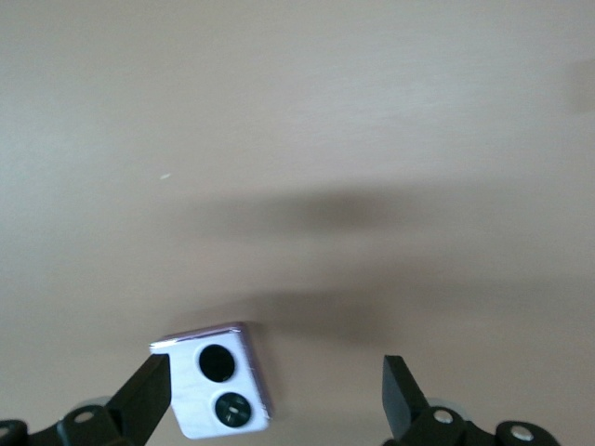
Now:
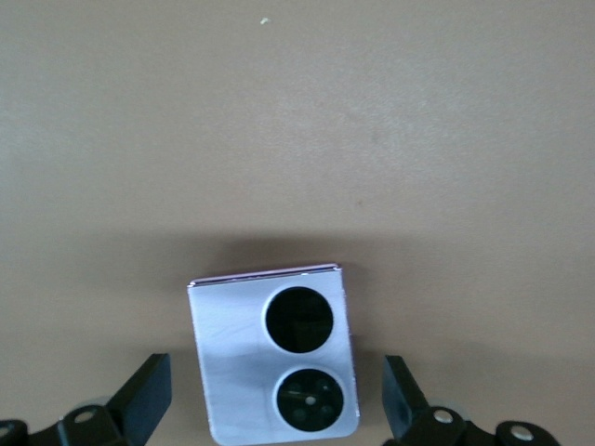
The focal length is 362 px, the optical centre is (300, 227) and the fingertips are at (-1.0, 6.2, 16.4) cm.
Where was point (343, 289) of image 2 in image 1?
[240, 342]
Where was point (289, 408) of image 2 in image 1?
[222, 415]
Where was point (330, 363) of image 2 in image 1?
[240, 388]
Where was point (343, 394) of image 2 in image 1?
[252, 405]
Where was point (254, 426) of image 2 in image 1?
[204, 425]
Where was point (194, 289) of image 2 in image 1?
[153, 349]
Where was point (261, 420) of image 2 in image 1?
[208, 422]
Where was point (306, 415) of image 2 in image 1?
[232, 418]
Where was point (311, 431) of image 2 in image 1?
[237, 428]
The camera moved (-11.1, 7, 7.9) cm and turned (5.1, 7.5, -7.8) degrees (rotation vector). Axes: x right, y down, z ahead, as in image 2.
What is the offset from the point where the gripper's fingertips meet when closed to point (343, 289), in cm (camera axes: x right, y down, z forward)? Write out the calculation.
Same point in image 1: (240, 342)
Lens distortion: small
Corrected for the turn = (240, 342) rotated by (-5.1, -7.5, 7.8) degrees = (169, 370)
Parallax in x = 169 - 343 = -174 px
Pixels from centre = 169 - 300 = -131 px
Depth = (focal length * move right - pixels from centre * move ahead) / parallax = (362 * (-11.1) - (-131) * 7.9) / (-174) = (-4018.2 - (-1034.9)) / (-174) = -2983.3 / (-174) = 17.1 cm
Right of the camera = (x - centre x) * depth / focal length = (343 - 300) * 17.1 / 362 = 2.0 cm
Down from the camera = (y - centre y) * depth / focal length = (289 - 227) * 17.1 / 362 = 2.9 cm
From the fingertips = (right, down, depth) - fingertips = (2.0, 2.9, 17.1) - (-1.0, 6.2, 16.4) = (3.0, -3.3, 0.7) cm
If I closed now, would that point be between the fingertips? no
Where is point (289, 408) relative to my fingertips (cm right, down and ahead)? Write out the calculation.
Same point in image 1: (222, 415)
Lens distortion: small
Corrected for the turn = (222, 415) rotated by (-5.1, -7.5, 7.8) degrees = (135, 450)
Parallax in x = 135 - 289 = -154 px
Pixels from centre = 135 - 300 = -165 px
Depth = (focal length * move right - pixels from centre * move ahead) / parallax = (362 * (-11.1) - (-165) * 7.9) / (-154) = (-4018.2 - (-1303.5)) / (-154) = -2714.7 / (-154) = 17.6 cm
Right of the camera ≈ -0.5 cm
Down from the camera ≈ 8.9 cm
From the fingertips = (right, down, depth) - fingertips = (-0.5, 8.9, 17.6) - (-1.0, 6.2, 16.4) = (0.5, 2.7, 1.2) cm
If I closed now, would that point be between the fingertips? no
